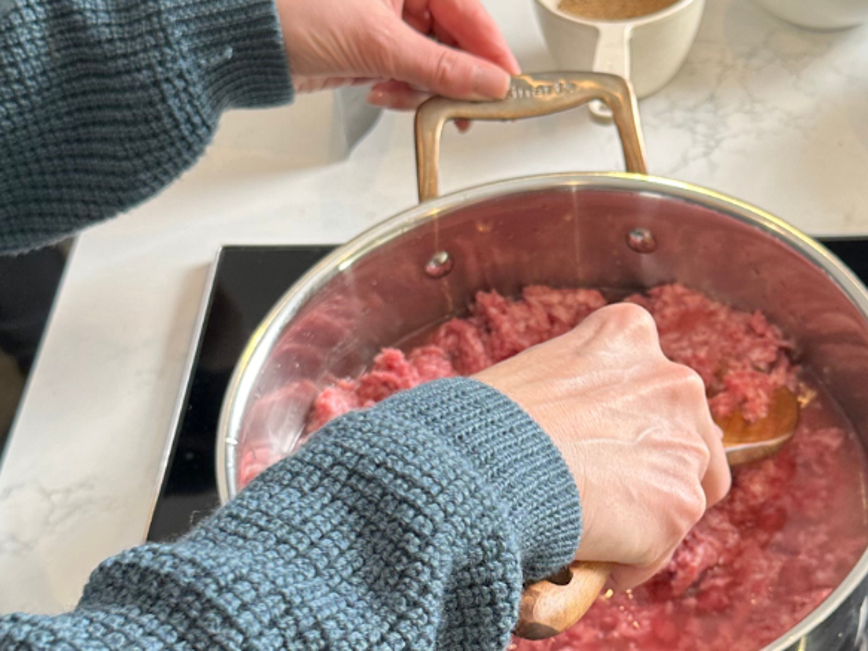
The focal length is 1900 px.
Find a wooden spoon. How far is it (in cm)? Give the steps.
Pixel: (594, 575)
Edges: (517, 633), (794, 401)
Size in the image = √((794 - 517)² + (633 - 401)²) = 361 px
Physical size ≈ 13.2 cm
Depth = focal length × physical size / size in the image = 1900 × 13.2 / 361 = 69.5 cm
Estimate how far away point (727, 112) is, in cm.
95.2
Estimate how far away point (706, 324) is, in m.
0.836
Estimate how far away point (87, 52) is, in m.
0.770
